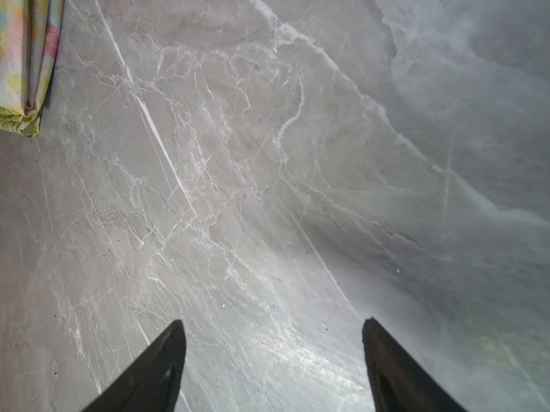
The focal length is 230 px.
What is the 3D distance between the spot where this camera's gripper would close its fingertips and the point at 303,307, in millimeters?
47

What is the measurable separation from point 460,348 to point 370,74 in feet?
0.435

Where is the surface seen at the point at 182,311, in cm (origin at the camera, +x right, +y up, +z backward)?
(-7.4, -7.8, -18.6)

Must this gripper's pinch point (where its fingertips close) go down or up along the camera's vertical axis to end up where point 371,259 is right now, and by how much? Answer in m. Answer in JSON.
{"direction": "up", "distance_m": 0.022}

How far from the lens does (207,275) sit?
0.176 m

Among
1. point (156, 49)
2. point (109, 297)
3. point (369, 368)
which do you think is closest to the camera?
point (369, 368)

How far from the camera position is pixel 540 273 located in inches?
3.73

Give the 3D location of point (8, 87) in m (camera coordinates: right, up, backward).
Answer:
(-0.330, 0.137, -0.281)

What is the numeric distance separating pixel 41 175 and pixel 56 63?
144 mm

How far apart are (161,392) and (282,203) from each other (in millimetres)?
101

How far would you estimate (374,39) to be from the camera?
0.125 m

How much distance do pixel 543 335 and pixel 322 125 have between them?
129 mm

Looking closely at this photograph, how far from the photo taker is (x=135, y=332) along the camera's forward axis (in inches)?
8.41

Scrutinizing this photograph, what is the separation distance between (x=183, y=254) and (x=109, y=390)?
0.128m

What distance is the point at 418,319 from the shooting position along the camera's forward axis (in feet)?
0.372

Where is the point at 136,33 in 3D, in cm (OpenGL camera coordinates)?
(-13.7, 16.0, -22.5)

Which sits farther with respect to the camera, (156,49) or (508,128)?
(156,49)

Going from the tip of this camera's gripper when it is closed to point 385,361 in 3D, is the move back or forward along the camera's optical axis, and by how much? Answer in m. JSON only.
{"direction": "back", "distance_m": 0.018}

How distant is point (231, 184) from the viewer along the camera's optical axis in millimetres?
167

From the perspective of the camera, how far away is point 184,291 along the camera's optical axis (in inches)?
7.31

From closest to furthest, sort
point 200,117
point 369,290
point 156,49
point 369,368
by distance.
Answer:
1. point 369,368
2. point 369,290
3. point 200,117
4. point 156,49

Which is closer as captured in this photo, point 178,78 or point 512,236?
point 512,236

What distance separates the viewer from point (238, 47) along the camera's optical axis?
0.167m

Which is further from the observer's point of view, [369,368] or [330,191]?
[330,191]

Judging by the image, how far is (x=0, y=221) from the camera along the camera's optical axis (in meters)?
0.389

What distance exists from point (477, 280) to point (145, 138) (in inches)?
10.03

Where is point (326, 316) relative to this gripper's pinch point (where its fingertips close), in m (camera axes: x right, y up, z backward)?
(0.029, -0.010, -0.037)
